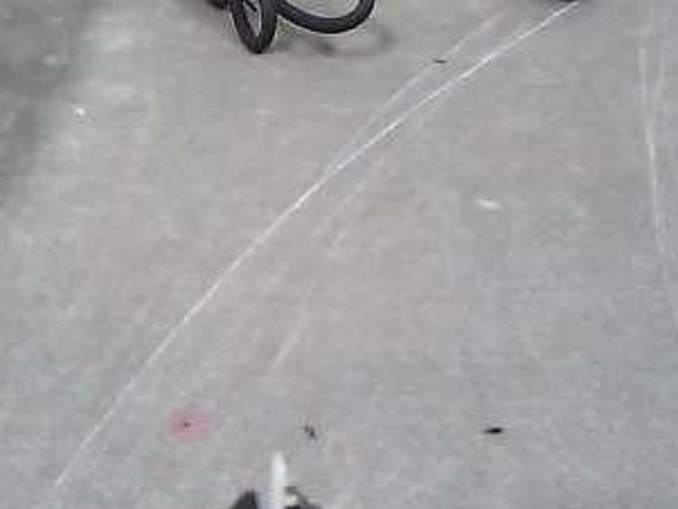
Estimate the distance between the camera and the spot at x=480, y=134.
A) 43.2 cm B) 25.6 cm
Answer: A
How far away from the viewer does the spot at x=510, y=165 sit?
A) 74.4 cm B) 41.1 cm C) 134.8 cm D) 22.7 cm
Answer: B
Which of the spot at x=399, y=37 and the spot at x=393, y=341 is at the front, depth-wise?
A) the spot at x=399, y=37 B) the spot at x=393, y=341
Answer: B
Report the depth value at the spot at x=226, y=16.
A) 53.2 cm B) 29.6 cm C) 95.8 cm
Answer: A
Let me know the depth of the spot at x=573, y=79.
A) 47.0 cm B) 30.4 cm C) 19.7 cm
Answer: A
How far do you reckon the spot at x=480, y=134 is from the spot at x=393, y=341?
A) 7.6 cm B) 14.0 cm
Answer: B
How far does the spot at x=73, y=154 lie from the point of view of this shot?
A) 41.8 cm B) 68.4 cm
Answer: A
